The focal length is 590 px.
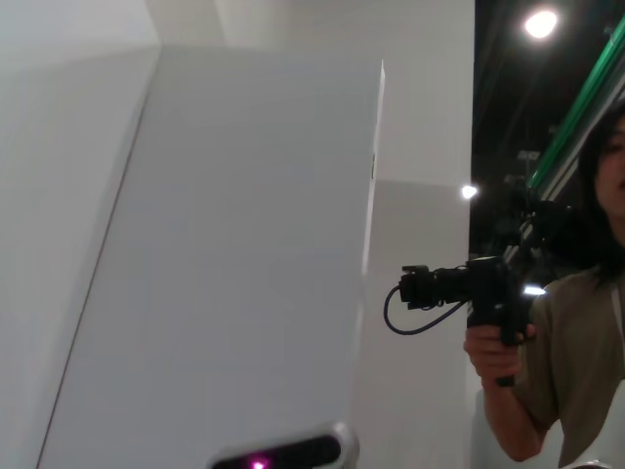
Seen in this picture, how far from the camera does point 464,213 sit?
1923mm

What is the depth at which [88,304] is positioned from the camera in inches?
33.90

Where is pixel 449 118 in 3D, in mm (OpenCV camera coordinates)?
(498, -411, 2070)

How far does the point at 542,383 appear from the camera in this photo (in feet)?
3.245

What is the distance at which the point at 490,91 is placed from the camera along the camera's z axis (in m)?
4.099

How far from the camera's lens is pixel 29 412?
0.746 meters

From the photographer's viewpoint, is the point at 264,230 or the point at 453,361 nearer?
the point at 264,230

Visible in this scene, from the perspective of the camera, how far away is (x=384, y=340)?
1766mm

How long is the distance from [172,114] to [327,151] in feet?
0.890

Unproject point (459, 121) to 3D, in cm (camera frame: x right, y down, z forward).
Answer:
(53.0, -39.9, 206.3)

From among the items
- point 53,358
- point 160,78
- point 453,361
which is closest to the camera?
point 53,358

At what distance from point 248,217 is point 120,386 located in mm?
295

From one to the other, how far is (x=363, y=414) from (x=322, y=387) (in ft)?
3.133

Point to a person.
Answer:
(566, 342)

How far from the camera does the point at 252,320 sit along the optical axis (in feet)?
2.701

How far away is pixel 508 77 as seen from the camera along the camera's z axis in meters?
3.951

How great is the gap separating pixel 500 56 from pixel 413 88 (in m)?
1.980

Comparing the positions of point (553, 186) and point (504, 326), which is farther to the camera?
point (553, 186)
